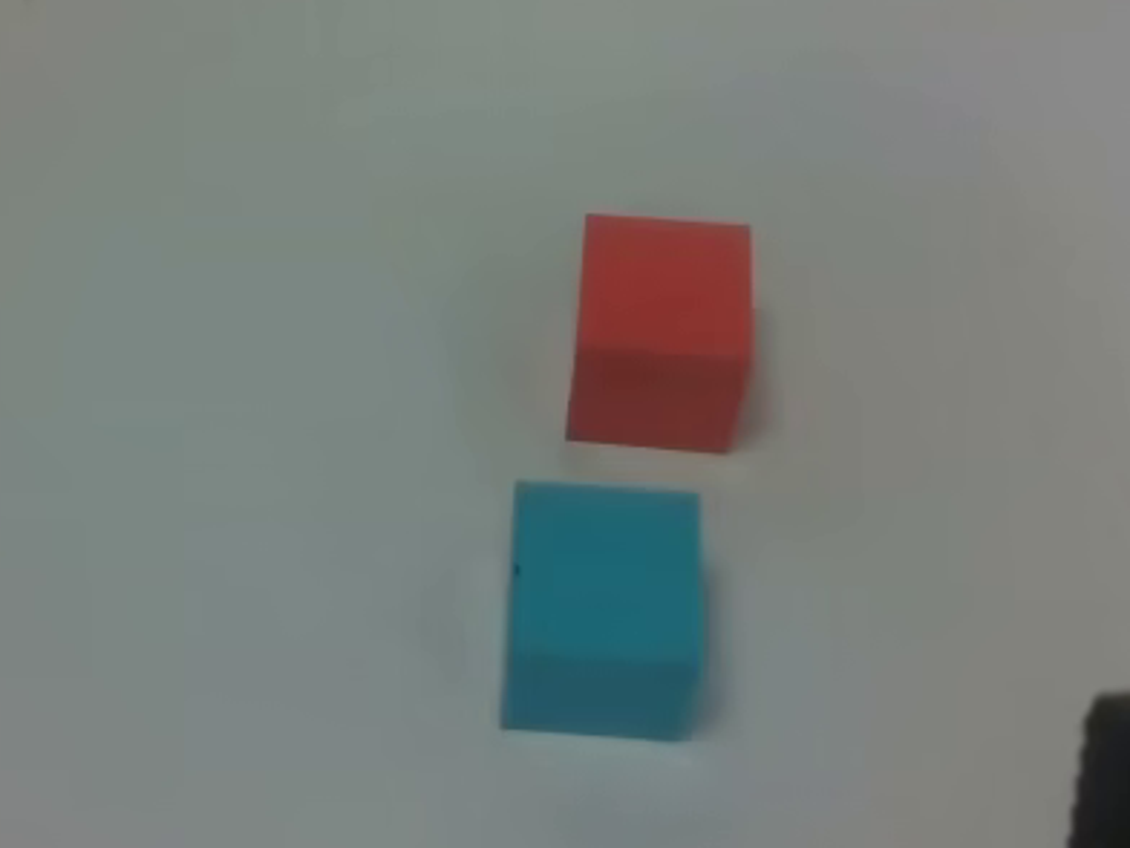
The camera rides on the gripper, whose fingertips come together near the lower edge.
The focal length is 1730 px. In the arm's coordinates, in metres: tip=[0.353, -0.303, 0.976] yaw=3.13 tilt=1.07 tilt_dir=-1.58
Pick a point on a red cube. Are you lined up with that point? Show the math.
Red cube: at (661, 327)
Going straight down, the gripper lands: below the picture
Offset right in the picture ≈ 0.062 m
Offset up in the picture ≈ 0.197 m
Picture right, in the arm's axes = (cos(yaw), sin(yaw)) = (cos(3.13), sin(3.13)) = (-1.000, 0.012)
Picture up, in the arm's axes = (-sin(yaw), cos(yaw)) = (-0.012, -1.000)
Move = offset right · picture right + offset up · picture up = 0.062 · (-1.000, 0.012) + 0.197 · (-0.012, -1.000) = (-0.064, -0.196) m
New position = tip + move = (0.353, -0.303) + (-0.064, -0.196) = (0.289, -0.499) m
Length of the move = √((-0.064)² + (-0.196)²) = 0.206 m
Lined up (within 0.02 m)? 0.206 ≥ 0.02, so no
